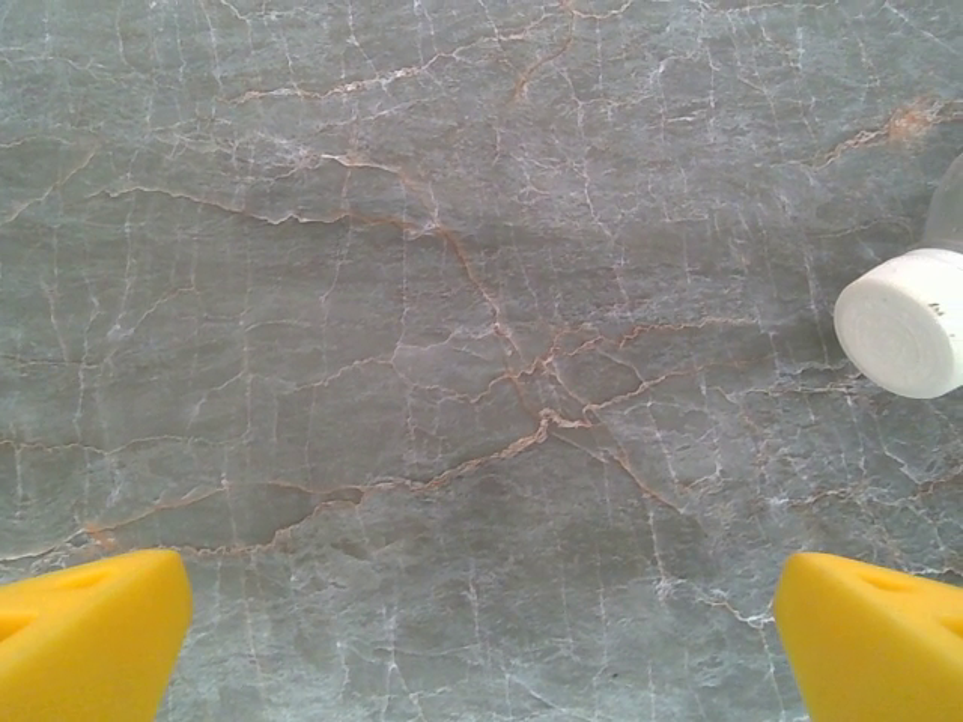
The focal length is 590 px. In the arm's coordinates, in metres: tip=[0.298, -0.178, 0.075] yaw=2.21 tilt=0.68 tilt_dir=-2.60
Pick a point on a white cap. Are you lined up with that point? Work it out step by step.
White cap: pixel (900, 312)
Where the gripper would land if it went straight down: (465, 549)
Offset right in the image ≈ 0.096 m
Offset up in the image ≈ 0.052 m
Image right, in the arm's axes = (cos(yaw), sin(yaw)) = (cos(2.21), sin(2.21)) = (-0.597, 0.803)
Image up, in the arm's axes = (-sin(yaw), cos(yaw)) = (-0.803, -0.597)
Move = offset right × image right + offset up × image up = 0.096 × (-0.597, 0.803) + 0.052 × (-0.803, -0.597) = (-0.099, 0.046) m
Goal = tip + move = (0.298, -0.178) + (-0.099, 0.046) = (0.199, -0.132) m
Length of the move = √((-0.099)² + 0.046²) = 0.109 m
Lined up (within 0.02 m)? 0.109 ≥ 0.02, so no
